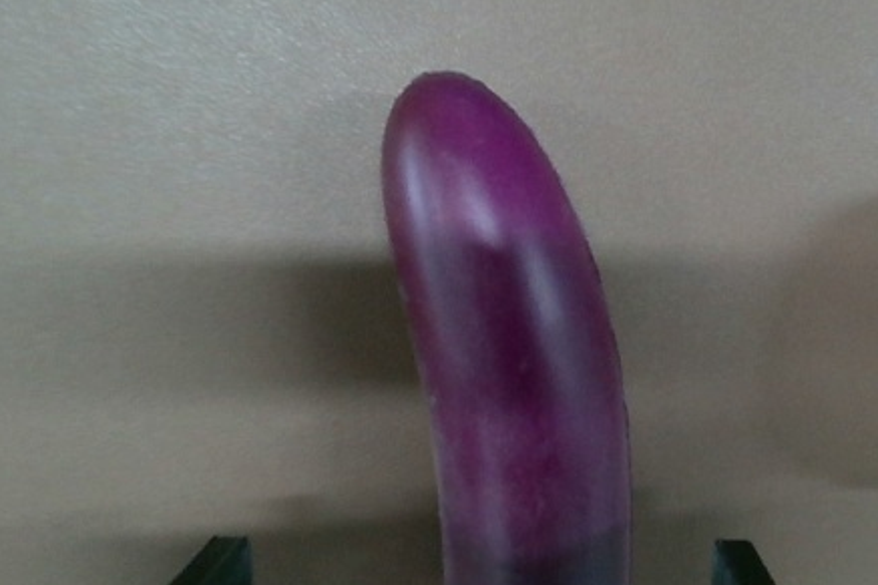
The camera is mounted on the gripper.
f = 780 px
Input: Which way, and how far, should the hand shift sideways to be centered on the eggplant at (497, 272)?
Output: Right 0.4 centimeters.
